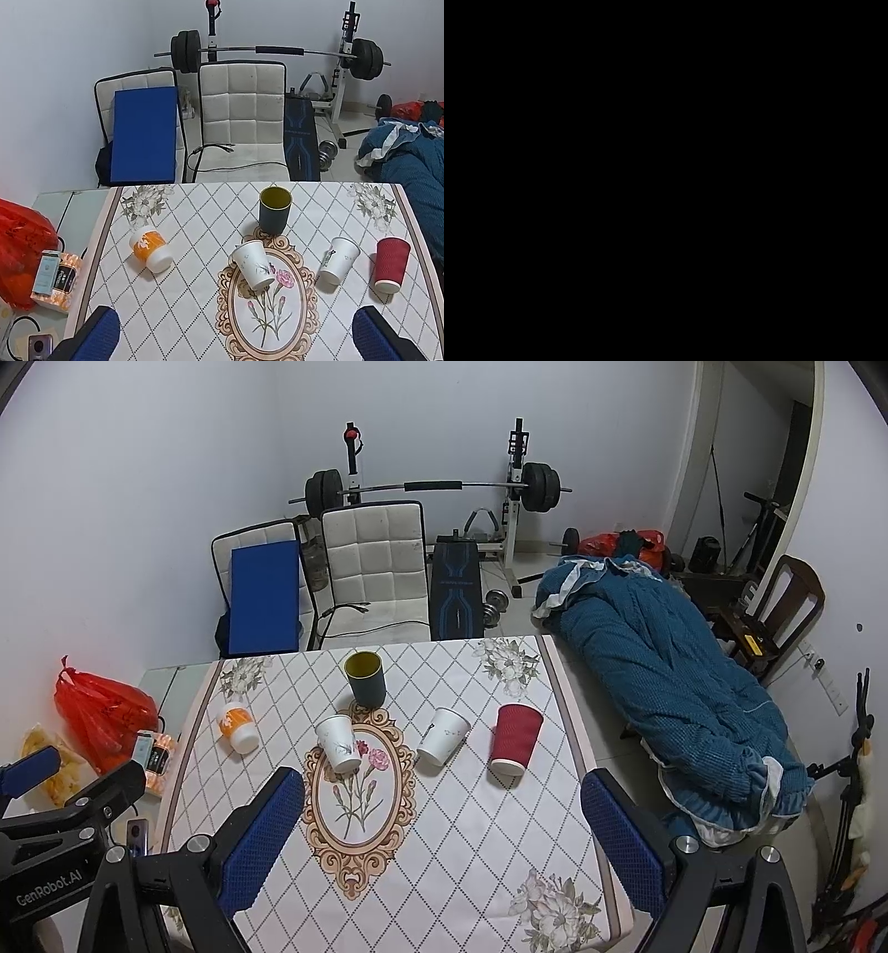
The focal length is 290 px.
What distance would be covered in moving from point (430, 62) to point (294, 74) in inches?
55.82

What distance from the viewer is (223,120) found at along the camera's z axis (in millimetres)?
1440

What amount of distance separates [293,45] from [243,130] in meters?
1.29

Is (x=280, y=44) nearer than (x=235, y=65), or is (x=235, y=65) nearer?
(x=235, y=65)

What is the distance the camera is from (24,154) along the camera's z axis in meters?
0.79

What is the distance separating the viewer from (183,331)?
51.4cm

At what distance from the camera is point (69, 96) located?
1071 millimetres

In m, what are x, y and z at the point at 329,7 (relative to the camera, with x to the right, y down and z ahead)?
(0.860, -1.475, 1.923)

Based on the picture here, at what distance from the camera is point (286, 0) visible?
1935mm

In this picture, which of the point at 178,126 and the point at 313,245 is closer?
the point at 313,245

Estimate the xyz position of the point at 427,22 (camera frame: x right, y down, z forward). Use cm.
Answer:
(183.0, -154.7, 178.2)

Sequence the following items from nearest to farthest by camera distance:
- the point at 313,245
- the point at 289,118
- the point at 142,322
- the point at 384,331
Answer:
the point at 384,331 < the point at 142,322 < the point at 313,245 < the point at 289,118

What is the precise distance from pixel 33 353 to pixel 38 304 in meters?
0.13

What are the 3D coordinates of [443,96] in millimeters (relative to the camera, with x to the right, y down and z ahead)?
(2338, -1005, 2259)

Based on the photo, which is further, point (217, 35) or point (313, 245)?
point (217, 35)

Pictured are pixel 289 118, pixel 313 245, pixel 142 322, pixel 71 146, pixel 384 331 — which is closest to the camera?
pixel 384 331

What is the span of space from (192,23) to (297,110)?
115.5 cm

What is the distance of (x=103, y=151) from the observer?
1391 millimetres

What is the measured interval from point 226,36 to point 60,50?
1594 millimetres

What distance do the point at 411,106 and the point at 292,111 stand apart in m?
1.19

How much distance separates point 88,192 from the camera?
846mm

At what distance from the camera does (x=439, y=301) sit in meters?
0.51

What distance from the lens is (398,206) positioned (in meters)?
0.73
